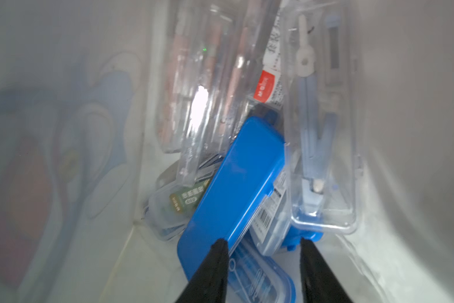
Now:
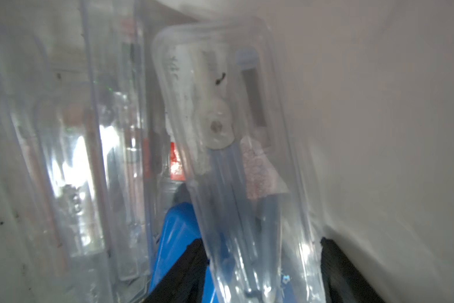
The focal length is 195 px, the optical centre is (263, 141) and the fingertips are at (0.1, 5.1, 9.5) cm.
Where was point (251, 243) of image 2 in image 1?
[312, 145]
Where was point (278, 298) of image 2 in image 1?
[324, 189]
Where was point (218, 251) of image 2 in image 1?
[294, 142]
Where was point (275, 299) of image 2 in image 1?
[322, 189]
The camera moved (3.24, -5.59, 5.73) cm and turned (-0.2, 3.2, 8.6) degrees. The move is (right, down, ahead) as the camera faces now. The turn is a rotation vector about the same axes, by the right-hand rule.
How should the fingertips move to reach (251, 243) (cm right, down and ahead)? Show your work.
Same point in image 1: (312, 145)
Lens distortion: small
With the camera's turn undone = (312, 145) rotated by (0.2, -3.2, -8.6) degrees = (301, 138)
Disparity in y = 138 - 243 = -105 px
Pixels from centre = 138 - 141 = -3 px
Depth = (focal length * move down - pixels from centre * move ahead) / disparity = (195 * (-5.59) - (-3) * 5.73) / (-105) = (-1090.05 - (-17.19)) / (-105) = -1072.86 / (-105) = 10.2 cm
Right of the camera ≈ -0.6 cm
Down from the camera ≈ 5.0 cm
From the fingertips = (right, down, depth) - fingertips = (-0.6, 5.0, 10.2) - (0.1, 5.1, 9.5) = (-0.7, -0.1, 0.7) cm
Between the fingers? maybe
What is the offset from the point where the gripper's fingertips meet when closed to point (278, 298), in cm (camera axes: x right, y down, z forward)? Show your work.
Same point in image 1: (324, 189)
Lens distortion: small
With the camera's turn undone = (324, 189) rotated by (0.2, -3.2, -8.6) degrees = (319, 179)
Disparity in y = 179 - 298 = -119 px
Pixels from centre = 179 - 141 = 38 px
Depth = (focal length * move down - pixels from centre * move ahead) / disparity = (195 * (-5.59) - 38 * 5.73) / (-119) = (-1090.05 - 217.74) / (-119) = -1307.79 / (-119) = 11.0 cm
Right of the camera ≈ 0.8 cm
Down from the camera ≈ 8.3 cm
From the fingertips = (right, down, depth) - fingertips = (0.8, 8.3, 11.0) - (0.1, 5.1, 9.5) = (0.7, 3.2, 1.5) cm
Between the fingers? no
